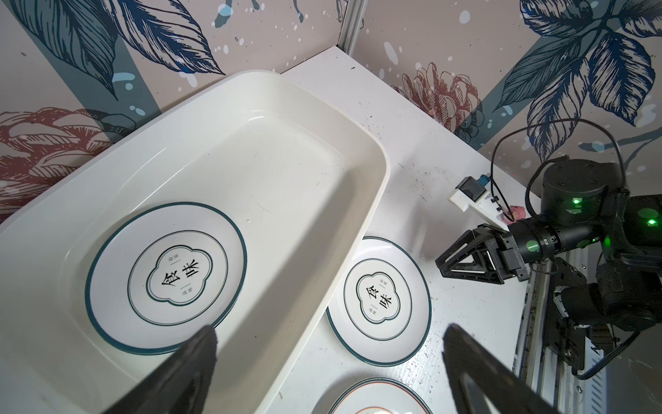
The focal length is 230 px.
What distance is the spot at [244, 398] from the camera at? 26.1cm
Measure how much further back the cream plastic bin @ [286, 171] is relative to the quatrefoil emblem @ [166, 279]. 14.1cm
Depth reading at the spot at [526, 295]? 46.0cm
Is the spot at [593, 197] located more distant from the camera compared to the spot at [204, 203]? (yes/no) no
